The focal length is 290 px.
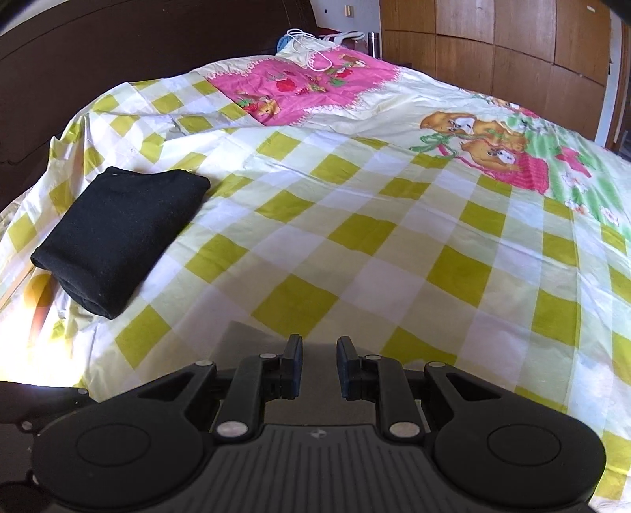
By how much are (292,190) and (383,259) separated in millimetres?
179

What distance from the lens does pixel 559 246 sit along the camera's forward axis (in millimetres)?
271

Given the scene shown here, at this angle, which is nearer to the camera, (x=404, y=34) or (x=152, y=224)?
(x=152, y=224)

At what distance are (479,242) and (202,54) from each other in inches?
39.00

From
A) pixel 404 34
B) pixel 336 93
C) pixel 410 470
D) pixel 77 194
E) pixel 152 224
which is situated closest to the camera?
pixel 410 470

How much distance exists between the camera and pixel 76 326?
0.259 m

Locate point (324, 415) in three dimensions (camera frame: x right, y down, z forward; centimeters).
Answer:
(0.4, 9.8, 18.5)

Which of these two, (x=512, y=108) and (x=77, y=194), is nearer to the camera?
(x=77, y=194)

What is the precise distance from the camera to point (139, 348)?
0.239m

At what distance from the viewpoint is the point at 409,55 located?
64.54 inches

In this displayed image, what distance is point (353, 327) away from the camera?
23.1cm

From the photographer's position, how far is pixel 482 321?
0.221 metres

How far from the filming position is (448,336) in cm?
21.5

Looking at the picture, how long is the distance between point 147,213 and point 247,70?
559mm

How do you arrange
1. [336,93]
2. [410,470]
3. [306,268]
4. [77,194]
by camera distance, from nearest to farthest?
1. [410,470]
2. [306,268]
3. [77,194]
4. [336,93]

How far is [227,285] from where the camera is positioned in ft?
0.904

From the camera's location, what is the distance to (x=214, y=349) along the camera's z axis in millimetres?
229

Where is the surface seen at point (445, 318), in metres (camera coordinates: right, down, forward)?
(0.105, 0.038, 0.228)

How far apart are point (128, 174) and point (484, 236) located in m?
0.516

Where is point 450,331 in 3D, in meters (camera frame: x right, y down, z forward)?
(0.107, 0.048, 0.219)

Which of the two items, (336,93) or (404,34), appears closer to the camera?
(336,93)

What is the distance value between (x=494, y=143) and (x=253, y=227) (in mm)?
526

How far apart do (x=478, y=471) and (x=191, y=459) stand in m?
0.054
